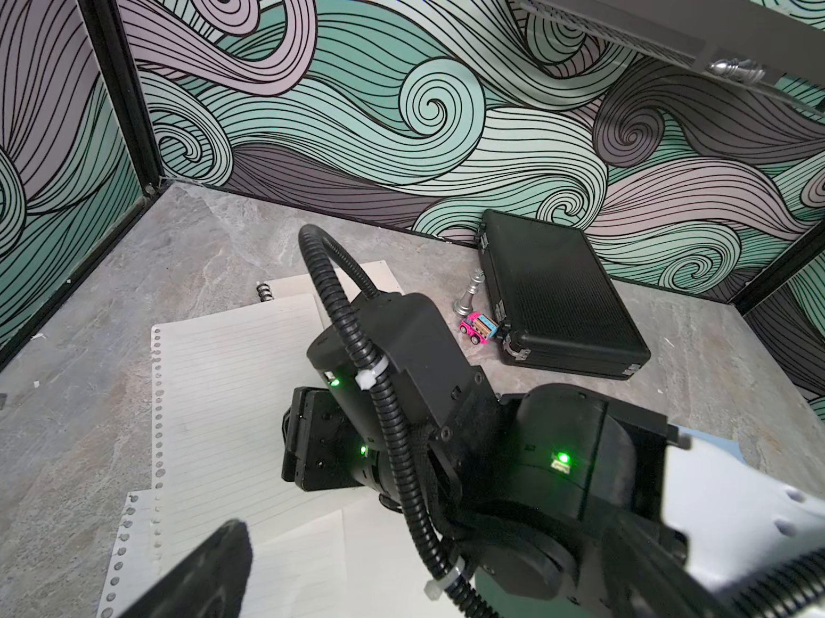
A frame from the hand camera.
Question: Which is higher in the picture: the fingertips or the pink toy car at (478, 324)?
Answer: the pink toy car at (478, 324)

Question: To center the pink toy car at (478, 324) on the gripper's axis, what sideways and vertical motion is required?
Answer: 7.7 centimeters right, then 13.7 centimeters down

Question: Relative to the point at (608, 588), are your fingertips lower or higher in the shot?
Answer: higher

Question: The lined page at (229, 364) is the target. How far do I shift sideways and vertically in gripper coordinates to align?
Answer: 21.9 centimeters left, then 13.1 centimeters down

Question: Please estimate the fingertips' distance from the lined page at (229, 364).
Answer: 38.0 centimeters

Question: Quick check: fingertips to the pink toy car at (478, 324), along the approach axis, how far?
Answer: 38.5 centimeters

